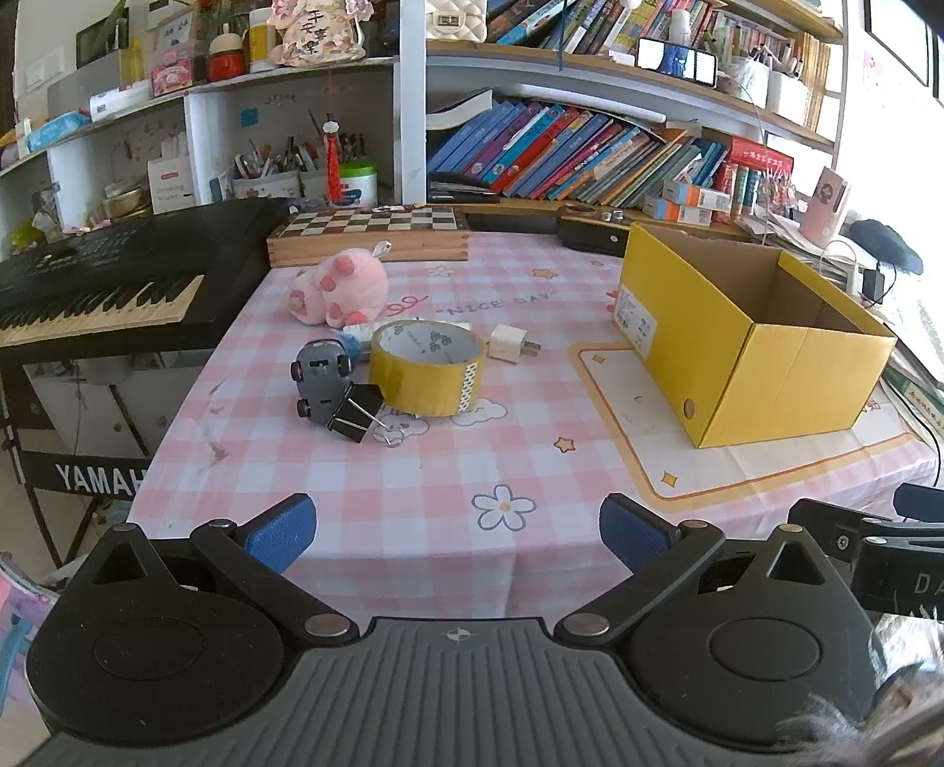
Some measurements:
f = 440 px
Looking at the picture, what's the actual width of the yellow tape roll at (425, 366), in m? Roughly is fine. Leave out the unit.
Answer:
0.08
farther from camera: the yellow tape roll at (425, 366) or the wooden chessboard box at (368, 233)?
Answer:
wooden chessboard box
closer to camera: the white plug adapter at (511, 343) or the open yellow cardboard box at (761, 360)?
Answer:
open yellow cardboard box
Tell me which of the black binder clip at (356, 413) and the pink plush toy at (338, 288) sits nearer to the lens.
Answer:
black binder clip
